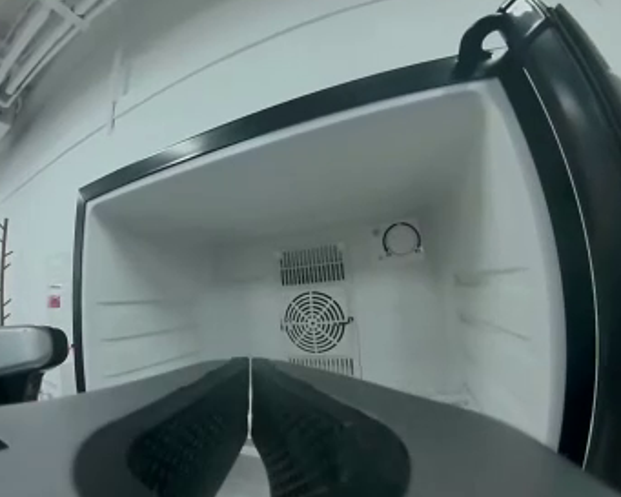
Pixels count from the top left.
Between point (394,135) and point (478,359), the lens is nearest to point (394,135).
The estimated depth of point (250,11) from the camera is 1049 millimeters.
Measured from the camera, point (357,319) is 352 millimeters away.
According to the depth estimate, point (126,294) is 269 millimeters from the camera.
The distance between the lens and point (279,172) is 217 millimeters.
